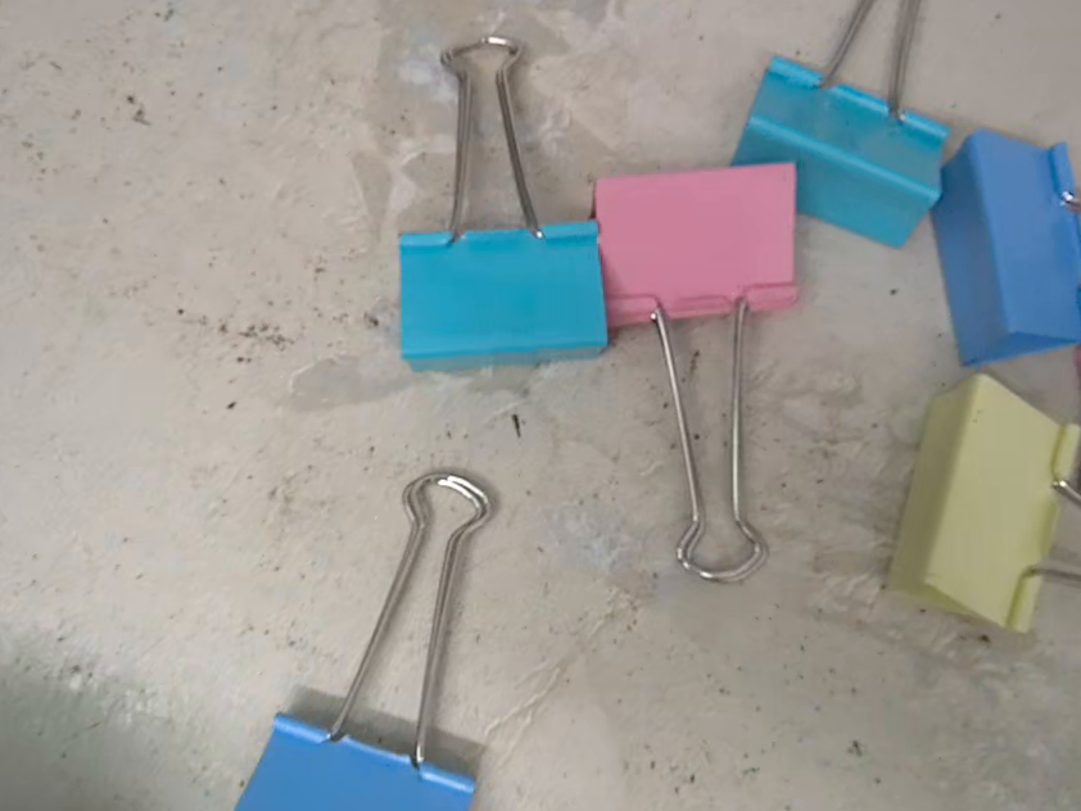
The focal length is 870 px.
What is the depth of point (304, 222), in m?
0.244
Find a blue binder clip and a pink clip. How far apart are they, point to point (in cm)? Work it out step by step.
Blue binder clip: pixel (864, 150), depth ≈ 22.6 cm
Pink clip: pixel (693, 231), depth ≈ 22.1 cm
Offset in the image plane ≈ 5.0 cm
Depth offset = 22.6 − 22.1 = 0.5 cm
Distance = √(offset in the image plane² + depth offset²) = √(5.0² + 0.5²) = 5.0 cm
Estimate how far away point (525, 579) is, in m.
0.225
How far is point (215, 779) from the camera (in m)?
0.216
